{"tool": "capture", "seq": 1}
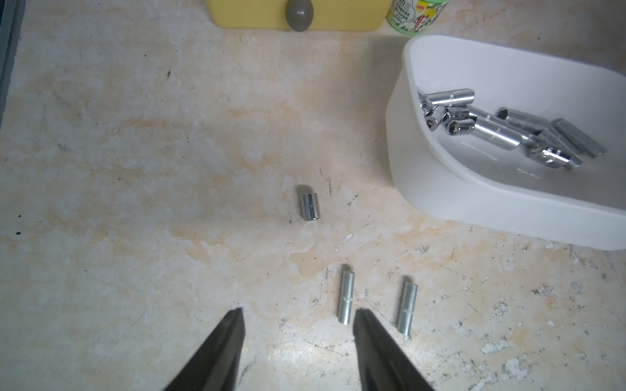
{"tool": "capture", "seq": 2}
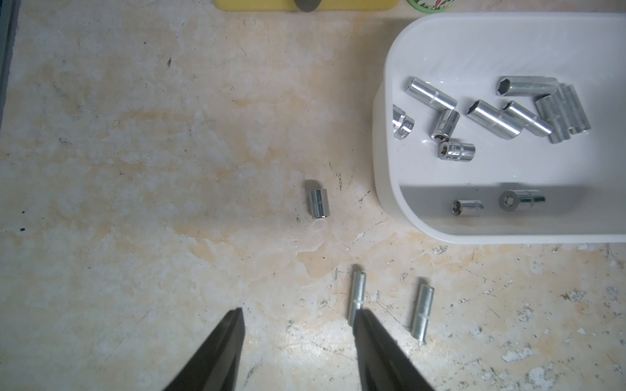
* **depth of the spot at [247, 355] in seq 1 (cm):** 21
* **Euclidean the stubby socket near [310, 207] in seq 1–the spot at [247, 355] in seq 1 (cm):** 15
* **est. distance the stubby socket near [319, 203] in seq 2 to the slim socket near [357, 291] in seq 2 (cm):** 8
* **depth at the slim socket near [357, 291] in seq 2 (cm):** 20
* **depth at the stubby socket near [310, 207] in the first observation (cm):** 22
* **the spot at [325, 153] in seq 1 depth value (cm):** 24
